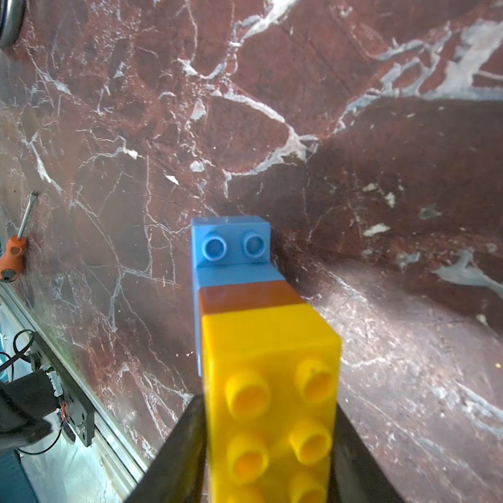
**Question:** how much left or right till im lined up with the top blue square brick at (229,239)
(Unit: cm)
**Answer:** 1.3 cm left

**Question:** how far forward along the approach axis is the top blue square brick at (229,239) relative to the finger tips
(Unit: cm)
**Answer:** 3.8 cm

